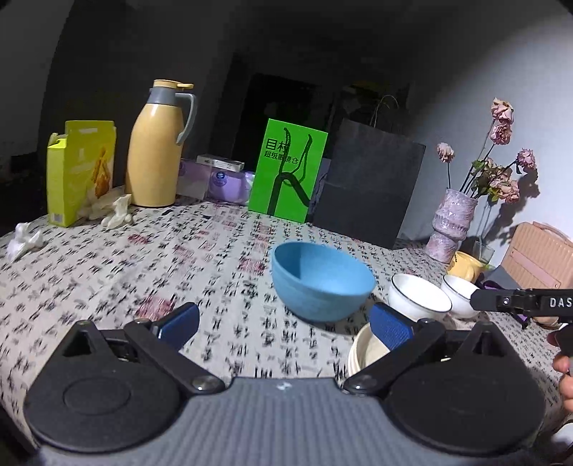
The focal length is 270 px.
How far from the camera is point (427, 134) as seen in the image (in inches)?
66.90

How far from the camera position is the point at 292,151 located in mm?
733

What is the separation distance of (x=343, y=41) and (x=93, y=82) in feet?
11.169

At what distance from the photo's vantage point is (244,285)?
404 mm

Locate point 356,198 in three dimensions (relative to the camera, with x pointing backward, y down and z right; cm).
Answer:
(-75.6, -11.9, 20.8)

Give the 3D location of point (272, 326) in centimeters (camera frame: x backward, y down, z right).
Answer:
(-33.2, 11.2, -1.6)

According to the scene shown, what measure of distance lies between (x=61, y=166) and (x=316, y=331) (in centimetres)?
51.5

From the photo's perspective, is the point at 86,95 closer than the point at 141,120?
No

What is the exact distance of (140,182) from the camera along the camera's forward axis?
572mm

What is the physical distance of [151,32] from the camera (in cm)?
215.2

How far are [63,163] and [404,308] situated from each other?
629 millimetres

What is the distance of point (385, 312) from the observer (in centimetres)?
12.7

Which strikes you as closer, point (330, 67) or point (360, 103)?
point (360, 103)

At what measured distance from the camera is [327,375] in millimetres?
270

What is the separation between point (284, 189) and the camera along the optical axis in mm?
769

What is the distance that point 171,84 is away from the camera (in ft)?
1.721

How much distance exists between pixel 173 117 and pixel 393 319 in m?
0.632

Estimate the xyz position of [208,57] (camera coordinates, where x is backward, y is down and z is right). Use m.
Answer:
(-2.370, -1.997, -0.847)

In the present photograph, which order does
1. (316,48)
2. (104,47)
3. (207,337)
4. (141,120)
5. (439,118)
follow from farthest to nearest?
1. (316,48)
2. (104,47)
3. (439,118)
4. (141,120)
5. (207,337)

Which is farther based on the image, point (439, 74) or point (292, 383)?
point (439, 74)

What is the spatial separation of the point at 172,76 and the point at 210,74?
448mm

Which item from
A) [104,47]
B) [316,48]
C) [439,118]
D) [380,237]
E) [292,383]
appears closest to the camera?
[292,383]
